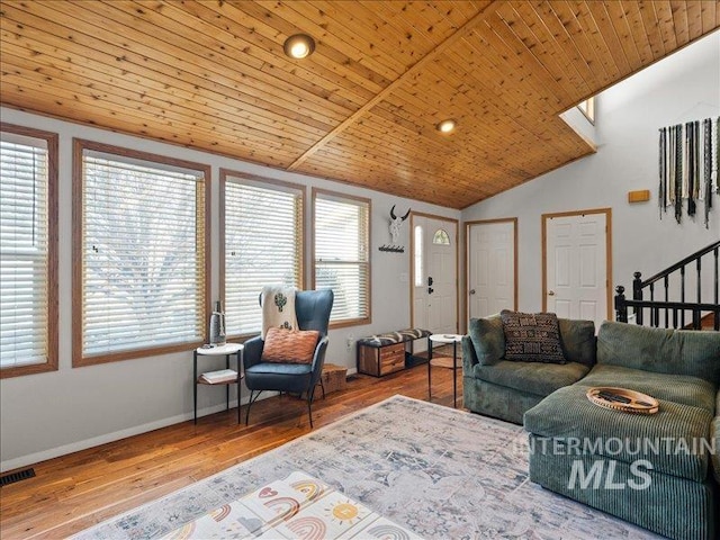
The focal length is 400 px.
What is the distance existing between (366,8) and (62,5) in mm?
1618

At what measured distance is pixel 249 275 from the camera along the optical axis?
3883 mm

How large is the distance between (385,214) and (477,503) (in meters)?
3.81

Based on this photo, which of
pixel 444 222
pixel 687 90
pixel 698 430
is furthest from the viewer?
pixel 444 222

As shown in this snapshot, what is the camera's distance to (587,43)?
329 centimetres

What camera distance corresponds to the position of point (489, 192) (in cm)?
628

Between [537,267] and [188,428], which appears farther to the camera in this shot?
[537,267]

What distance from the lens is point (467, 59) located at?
315 cm

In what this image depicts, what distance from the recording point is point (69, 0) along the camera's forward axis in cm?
199

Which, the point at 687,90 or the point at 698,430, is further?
the point at 687,90

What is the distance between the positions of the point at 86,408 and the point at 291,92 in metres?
2.73

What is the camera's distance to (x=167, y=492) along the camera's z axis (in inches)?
88.9

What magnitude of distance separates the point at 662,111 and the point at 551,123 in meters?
1.72

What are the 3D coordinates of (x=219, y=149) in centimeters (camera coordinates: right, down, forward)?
(-123, -106, 353)

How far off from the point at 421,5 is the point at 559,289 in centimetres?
456

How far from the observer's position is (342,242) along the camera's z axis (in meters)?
4.82

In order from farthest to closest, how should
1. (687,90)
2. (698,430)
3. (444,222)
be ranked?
(444,222) > (687,90) > (698,430)

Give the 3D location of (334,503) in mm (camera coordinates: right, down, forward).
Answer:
(-132, 1222, 2102)

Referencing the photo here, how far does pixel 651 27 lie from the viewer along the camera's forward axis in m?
3.28

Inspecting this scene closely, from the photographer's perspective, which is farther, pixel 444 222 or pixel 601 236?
pixel 444 222

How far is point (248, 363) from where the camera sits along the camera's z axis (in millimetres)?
3322

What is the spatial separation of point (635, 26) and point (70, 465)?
17.1 ft

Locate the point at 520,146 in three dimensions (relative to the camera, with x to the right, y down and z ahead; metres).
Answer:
(1.95, -1.50, 4.88)
